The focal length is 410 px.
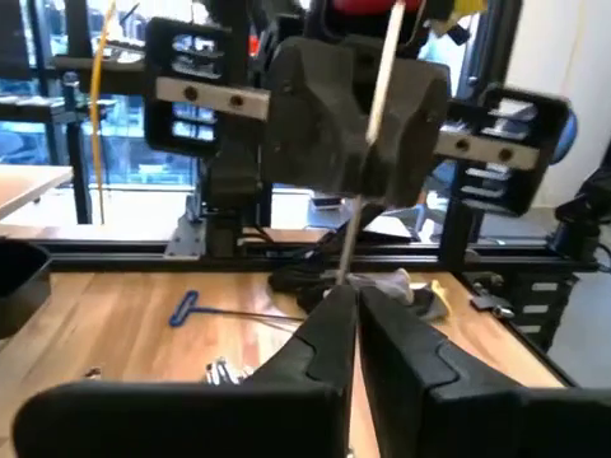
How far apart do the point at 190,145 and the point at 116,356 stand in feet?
1.027

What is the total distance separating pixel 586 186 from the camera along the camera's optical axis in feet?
2.201

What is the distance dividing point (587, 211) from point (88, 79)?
0.958 metres

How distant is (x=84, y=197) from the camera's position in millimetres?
1873

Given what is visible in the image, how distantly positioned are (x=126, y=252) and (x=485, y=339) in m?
0.519

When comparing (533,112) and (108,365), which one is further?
(108,365)

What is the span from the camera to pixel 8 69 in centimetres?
257.0

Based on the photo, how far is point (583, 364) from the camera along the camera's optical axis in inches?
59.82

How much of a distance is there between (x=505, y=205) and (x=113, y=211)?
9.086ft

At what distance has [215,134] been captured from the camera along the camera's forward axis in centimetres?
19.2

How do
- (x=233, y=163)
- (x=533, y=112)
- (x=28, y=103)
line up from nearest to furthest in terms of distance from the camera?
(x=533, y=112), (x=233, y=163), (x=28, y=103)

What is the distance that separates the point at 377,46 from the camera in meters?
0.171

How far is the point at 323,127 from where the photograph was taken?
14.2 centimetres

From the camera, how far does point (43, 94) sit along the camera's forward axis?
268.5 cm

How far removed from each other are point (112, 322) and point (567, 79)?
281.8 centimetres

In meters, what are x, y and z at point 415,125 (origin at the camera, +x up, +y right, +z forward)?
(0.040, 0.043, 0.159)

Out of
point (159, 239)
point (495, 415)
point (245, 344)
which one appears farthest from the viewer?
point (159, 239)

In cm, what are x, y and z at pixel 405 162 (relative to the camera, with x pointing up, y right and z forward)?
(2.7, 4.0, 16.5)

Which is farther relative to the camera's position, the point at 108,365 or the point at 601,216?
the point at 601,216

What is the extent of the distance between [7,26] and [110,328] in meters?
2.924

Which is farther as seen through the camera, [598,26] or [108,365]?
[598,26]

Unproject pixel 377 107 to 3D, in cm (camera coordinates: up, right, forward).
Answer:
(3.9, 2.3, 13.2)

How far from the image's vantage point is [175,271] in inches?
23.38
